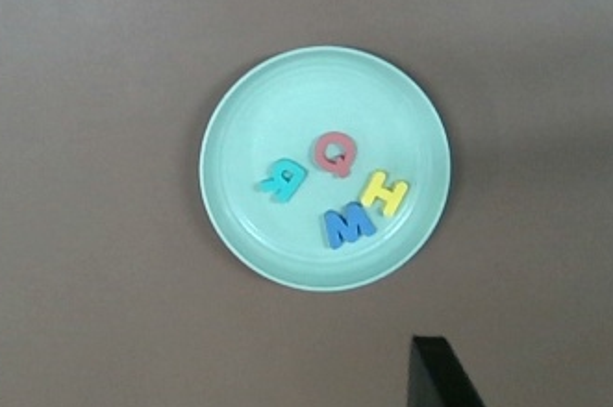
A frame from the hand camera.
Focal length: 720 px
* **the mint green plate at (239, 204) forward distance from tips along the tool axis:** 43 cm
